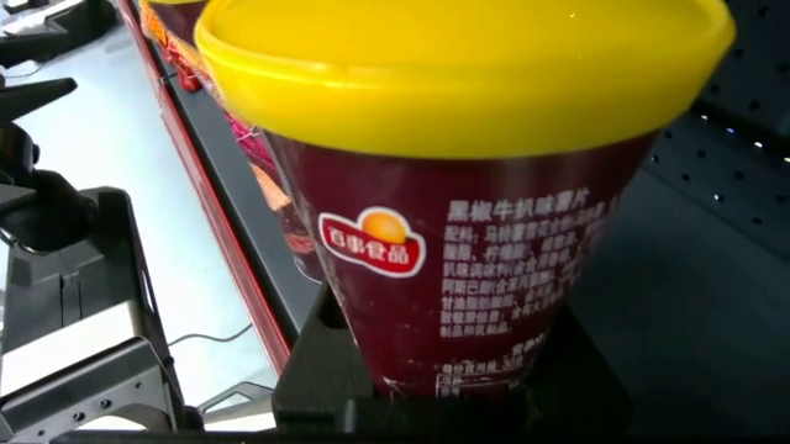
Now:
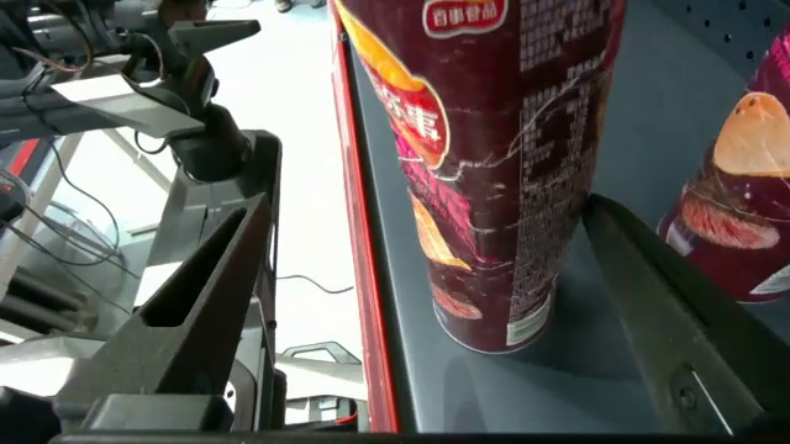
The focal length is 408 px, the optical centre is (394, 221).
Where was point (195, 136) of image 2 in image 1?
[27, 206]
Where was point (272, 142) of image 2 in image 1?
[117, 196]
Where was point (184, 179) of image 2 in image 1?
[22, 255]
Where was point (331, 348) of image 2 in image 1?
[242, 389]
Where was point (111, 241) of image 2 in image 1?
out of view
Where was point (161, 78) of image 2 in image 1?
out of view
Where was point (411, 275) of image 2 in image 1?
[276, 252]
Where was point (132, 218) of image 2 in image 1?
out of view
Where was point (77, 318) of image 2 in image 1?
out of view
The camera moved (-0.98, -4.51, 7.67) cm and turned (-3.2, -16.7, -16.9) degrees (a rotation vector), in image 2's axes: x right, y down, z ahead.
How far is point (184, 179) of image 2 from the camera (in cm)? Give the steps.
In image 1: (22, 255)
Lens distortion: small
With the camera's turn undone = (22, 255) rotated by (3.2, 16.7, 16.9) degrees = (204, 154)
Disparity in y = 154 - 179 = -25 px
Pixels from centre = 154 - 221 = -67 px
Depth = (focal length × move down - pixels from centre × move ahead) / disparity = (408 × (-4.51) - (-67) × 7.67) / (-25) = (-1840.08 - (-513.89)) / (-25) = -1326.19 / (-25) = 53.0 cm
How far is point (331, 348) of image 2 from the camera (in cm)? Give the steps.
In image 1: (242, 389)
Lens distortion: small
With the camera's turn undone = (242, 389) rotated by (3.2, 16.7, 16.9) degrees = (333, 322)
Disparity in y = 322 - 348 = -26 px
Pixels from centre = 322 - 221 = 101 px
Depth = (focal length × move down - pixels from centre × move ahead) / disparity = (408 × (-4.51) - 101 × 7.67) / (-26) = (-1840.08 - 774.67) / (-26) = -2614.75 / (-26) = 100.6 cm
